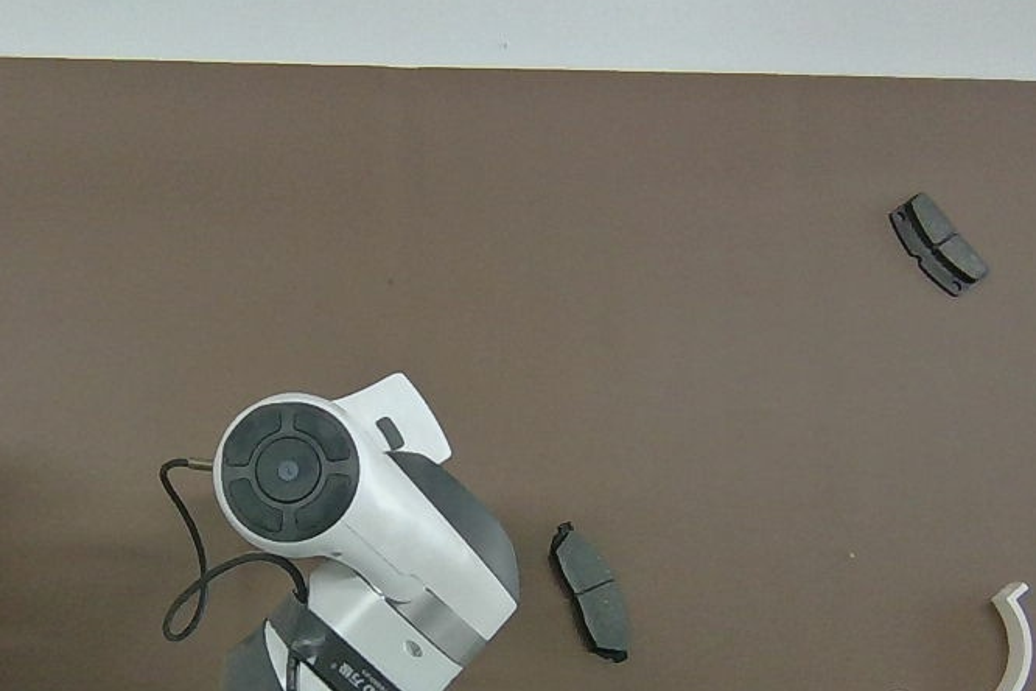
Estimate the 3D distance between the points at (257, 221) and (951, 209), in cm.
59.6
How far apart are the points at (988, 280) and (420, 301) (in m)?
0.481
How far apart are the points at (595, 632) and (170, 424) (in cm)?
38.8
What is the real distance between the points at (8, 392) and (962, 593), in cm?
80.2
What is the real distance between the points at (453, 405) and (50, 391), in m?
0.336
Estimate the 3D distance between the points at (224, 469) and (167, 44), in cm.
55.9
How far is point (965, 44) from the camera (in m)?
0.940
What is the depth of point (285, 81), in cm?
93.1
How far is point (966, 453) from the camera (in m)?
0.890
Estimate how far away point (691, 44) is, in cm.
94.2
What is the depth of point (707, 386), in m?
0.894
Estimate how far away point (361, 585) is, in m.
0.554
